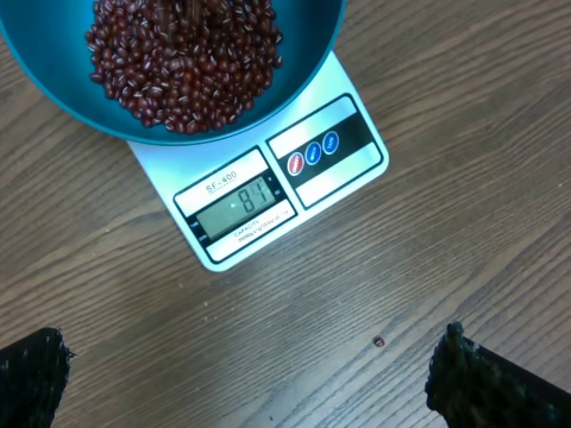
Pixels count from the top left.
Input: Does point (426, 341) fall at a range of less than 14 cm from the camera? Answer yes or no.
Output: No.
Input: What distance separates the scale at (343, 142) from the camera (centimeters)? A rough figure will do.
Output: 27 cm.
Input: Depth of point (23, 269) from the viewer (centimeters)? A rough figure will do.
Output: 26 cm.
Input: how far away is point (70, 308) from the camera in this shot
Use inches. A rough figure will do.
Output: 10 in.
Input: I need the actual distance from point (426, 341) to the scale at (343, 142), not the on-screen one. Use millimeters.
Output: 163 mm.
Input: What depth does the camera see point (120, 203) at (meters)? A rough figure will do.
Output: 0.27 m.
